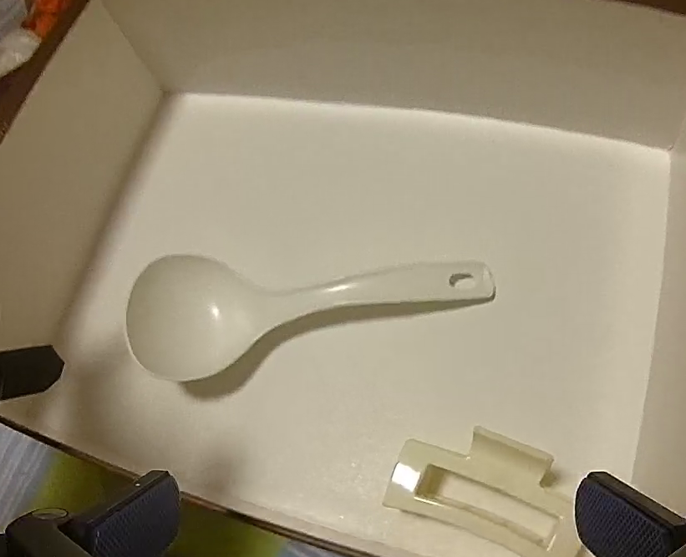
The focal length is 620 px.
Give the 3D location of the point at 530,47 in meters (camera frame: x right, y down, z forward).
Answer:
(0.091, -0.115, 0.284)

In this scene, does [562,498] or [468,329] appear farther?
[468,329]

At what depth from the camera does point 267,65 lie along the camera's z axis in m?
0.36

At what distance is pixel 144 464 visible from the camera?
30.9cm

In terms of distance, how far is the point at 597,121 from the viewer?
1.035ft

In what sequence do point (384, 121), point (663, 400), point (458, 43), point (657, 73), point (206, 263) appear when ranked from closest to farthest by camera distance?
point (663, 400), point (657, 73), point (458, 43), point (206, 263), point (384, 121)

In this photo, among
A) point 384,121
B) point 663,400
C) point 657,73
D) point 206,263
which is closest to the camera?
point 663,400

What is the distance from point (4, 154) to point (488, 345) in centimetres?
27.1

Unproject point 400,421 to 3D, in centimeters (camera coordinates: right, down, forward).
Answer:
(2.7, 6.7, 28.9)

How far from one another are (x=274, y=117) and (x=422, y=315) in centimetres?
16.5

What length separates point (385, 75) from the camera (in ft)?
1.12

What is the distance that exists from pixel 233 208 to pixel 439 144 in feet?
0.41

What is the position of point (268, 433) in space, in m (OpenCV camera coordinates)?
(-0.037, 0.076, 0.301)

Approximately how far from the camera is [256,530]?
0.28 m

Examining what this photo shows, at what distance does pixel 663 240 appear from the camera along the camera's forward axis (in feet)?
0.97

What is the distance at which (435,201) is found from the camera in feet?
1.10

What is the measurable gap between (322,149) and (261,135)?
0.04m

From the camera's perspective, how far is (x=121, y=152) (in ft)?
1.28

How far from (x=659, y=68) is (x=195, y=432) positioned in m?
0.30

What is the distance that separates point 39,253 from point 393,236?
0.20 meters

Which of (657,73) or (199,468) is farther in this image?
(199,468)

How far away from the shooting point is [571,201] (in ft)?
1.04
